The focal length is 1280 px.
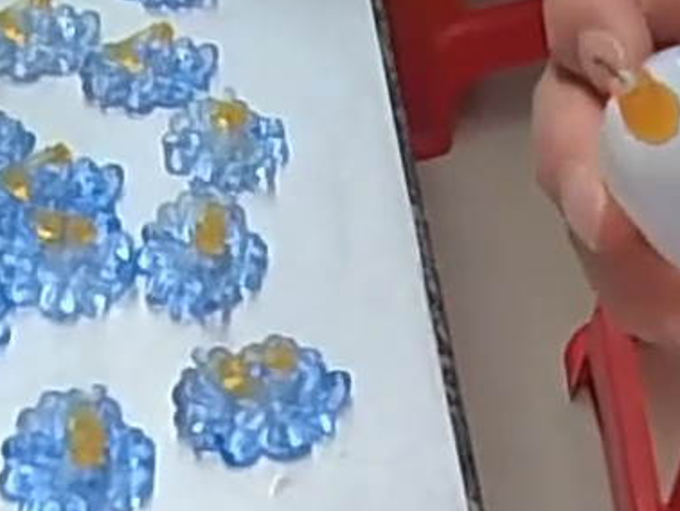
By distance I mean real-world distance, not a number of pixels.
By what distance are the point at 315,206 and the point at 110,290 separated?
0.189 ft

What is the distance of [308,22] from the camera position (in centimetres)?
39.6

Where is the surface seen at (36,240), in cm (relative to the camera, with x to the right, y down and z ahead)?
(-7.5, -0.4, 32.8)

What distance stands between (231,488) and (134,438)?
0.025 meters

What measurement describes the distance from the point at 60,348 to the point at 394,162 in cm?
10.2

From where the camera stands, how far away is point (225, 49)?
0.382m

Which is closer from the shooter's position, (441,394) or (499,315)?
(441,394)

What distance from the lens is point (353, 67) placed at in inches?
15.04

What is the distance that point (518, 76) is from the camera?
1.363 meters

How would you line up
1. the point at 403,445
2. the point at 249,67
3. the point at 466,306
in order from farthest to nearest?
the point at 466,306 > the point at 249,67 > the point at 403,445

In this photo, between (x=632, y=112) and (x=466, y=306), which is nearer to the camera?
(x=632, y=112)

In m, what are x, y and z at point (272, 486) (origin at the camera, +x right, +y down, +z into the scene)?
(-0.014, 0.050, 0.290)

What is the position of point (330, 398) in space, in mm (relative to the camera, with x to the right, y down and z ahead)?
(-2, 32, 297)

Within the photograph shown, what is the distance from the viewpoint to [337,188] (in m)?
0.349

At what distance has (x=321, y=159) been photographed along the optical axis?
0.356 m

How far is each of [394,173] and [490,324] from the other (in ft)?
3.449

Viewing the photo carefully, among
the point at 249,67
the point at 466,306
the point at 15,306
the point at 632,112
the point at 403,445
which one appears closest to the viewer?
the point at 632,112

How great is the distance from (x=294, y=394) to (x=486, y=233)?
43.59 inches

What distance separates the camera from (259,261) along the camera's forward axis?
32.3 cm

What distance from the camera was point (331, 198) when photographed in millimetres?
346

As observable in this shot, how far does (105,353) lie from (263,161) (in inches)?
2.74

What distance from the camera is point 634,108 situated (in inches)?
5.57
